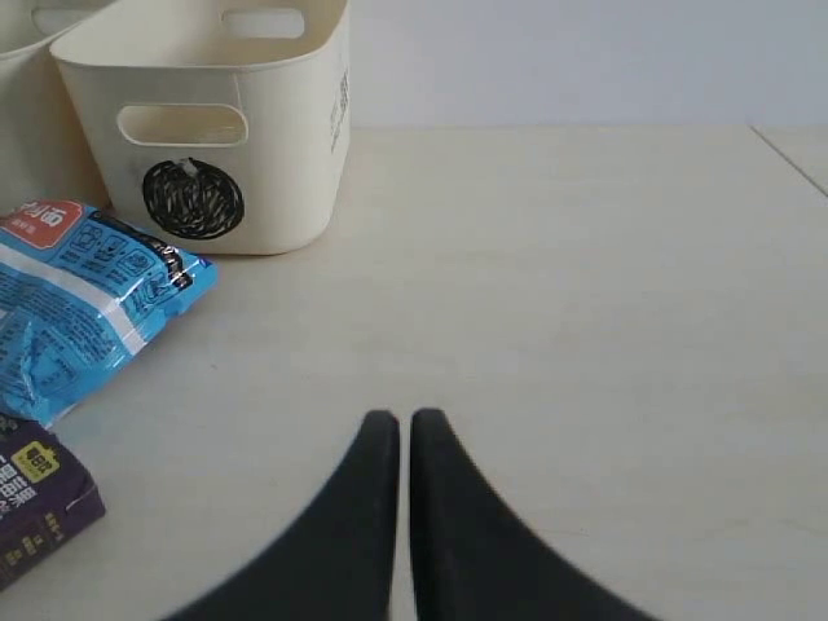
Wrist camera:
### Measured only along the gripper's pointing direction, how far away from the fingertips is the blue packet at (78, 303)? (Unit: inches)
Around 8.9 in to go.

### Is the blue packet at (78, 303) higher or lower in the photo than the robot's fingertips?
The blue packet at (78, 303) is higher in the photo.

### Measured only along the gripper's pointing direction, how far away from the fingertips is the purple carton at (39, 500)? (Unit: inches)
Around 5.0 in to go.

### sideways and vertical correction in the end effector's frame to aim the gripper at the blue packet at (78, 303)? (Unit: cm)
You'd move 17.9 cm left and 6.1 cm down.

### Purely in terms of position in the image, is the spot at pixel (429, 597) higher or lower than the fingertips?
In the image, the spot at pixel (429, 597) appears lower than the fingertips.

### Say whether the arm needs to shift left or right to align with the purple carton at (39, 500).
Should be left.

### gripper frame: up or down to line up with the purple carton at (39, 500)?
Go down.

